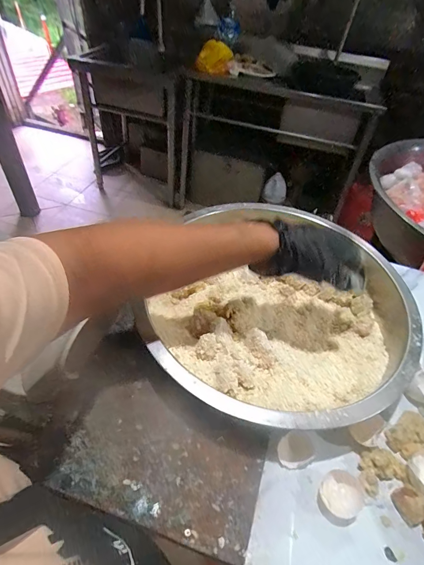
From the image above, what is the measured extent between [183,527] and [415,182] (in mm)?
889

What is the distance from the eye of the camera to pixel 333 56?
183.7 centimetres

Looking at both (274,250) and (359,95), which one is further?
(359,95)

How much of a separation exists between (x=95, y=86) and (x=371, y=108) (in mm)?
1556

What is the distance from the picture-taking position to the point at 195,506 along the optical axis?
33.4 centimetres

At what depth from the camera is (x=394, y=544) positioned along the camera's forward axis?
0.326 metres

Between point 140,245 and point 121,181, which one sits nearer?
point 140,245

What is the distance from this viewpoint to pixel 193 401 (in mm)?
408

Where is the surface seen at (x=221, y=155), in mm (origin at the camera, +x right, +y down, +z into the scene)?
(60, -840, 2149)

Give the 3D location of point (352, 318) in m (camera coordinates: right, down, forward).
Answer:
(0.212, 0.055, 0.492)

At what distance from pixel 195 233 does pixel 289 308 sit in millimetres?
261

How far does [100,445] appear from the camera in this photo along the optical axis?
0.364m

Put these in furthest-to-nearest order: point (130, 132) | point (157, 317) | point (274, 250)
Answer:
point (130, 132) → point (157, 317) → point (274, 250)

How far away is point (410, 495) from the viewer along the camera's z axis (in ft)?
1.098

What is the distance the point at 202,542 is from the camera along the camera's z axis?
0.313 meters

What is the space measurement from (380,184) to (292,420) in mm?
749

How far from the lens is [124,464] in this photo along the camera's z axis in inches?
13.91

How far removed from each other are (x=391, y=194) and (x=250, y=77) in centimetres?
143.2

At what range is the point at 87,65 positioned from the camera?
189.4 cm

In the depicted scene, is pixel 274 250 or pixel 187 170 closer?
pixel 274 250

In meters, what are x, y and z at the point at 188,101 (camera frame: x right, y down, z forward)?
(-0.133, -1.018, 1.829)

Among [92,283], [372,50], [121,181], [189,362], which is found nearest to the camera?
[92,283]

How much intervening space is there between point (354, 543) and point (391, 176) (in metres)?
0.817
